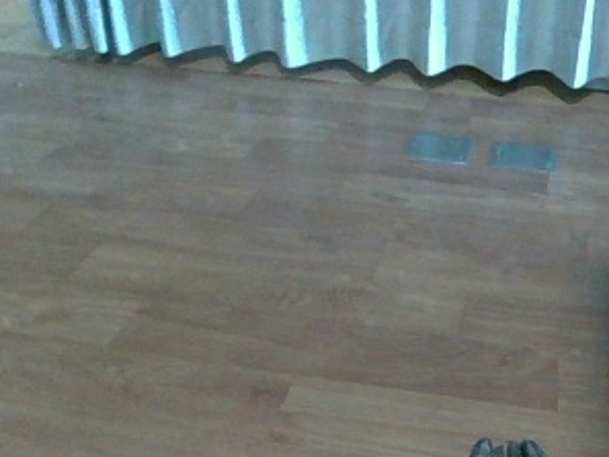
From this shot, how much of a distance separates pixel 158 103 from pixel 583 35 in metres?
0.959

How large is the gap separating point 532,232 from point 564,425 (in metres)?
0.482

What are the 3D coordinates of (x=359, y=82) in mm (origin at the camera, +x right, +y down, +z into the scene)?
(138, -345, 2003)

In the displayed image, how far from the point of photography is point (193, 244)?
1.288m

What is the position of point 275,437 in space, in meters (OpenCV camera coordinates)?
(-0.031, 0.229, 0.889)

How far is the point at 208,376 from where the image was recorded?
0.993 meters

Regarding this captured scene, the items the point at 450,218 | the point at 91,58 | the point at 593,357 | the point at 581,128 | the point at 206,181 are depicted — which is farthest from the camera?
the point at 91,58

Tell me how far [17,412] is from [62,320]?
18.4 centimetres

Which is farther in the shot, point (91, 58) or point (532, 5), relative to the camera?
point (91, 58)

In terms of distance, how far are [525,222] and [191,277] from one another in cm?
54.9

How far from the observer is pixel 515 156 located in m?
1.587

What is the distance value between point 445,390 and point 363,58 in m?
1.176

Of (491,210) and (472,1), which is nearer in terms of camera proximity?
(491,210)

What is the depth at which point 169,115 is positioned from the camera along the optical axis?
1.815m

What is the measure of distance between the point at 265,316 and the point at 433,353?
234 mm

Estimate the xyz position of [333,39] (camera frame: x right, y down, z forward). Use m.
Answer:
(0.073, -0.437, 1.971)

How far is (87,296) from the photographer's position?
45.91 inches

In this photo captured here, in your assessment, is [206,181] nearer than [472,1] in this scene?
Yes

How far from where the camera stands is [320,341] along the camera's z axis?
1.049 metres

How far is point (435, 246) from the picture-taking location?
49.96 inches

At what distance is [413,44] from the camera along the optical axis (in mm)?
1947

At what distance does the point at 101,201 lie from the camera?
144.0 cm

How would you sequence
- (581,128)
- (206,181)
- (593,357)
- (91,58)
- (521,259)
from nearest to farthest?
(593,357) < (521,259) < (206,181) < (581,128) < (91,58)
